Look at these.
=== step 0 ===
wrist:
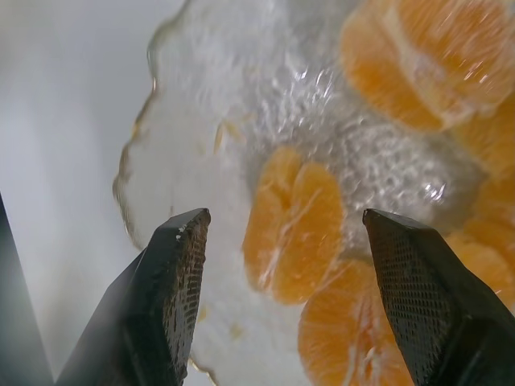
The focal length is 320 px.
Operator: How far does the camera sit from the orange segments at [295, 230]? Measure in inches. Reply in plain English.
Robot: It's about 5.2 inches away.
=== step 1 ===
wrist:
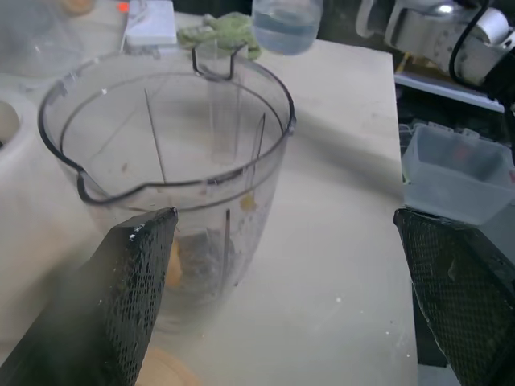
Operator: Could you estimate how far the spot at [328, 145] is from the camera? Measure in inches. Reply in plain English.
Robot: It's 17.2 inches away.
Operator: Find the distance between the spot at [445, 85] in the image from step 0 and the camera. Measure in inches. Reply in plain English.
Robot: 4.4 inches from the camera.
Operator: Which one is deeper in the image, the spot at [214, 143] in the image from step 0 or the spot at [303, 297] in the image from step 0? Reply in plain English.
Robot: The spot at [214, 143] in the image from step 0 is further away.
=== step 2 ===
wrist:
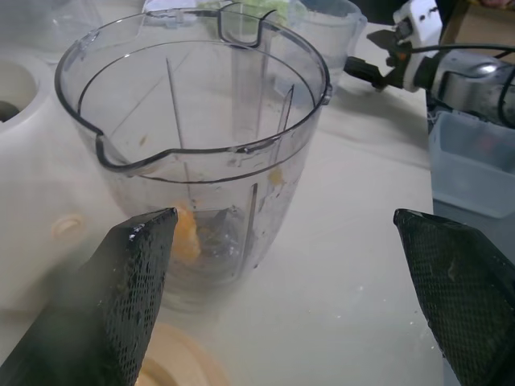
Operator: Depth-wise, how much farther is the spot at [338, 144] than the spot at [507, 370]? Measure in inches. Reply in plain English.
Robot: 13.3 inches more distance.
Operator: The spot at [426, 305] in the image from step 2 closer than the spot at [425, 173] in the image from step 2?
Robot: yes
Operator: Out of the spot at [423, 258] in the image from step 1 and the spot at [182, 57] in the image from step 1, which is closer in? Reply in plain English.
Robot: Pretty sure it's the spot at [423, 258] in the image from step 1.
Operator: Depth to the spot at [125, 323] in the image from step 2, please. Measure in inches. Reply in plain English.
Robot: It's about 2.4 inches away.
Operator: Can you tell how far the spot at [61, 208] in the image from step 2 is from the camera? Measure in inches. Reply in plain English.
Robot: Estimated at 8.0 inches.
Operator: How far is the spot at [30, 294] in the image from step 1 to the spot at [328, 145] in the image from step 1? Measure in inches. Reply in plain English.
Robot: Somewhere around 14.4 inches.
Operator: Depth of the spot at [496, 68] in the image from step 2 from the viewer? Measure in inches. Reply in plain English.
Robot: Roughly 13.6 inches from the viewpoint.
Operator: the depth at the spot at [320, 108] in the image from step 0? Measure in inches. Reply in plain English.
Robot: Close to 5.5 inches.
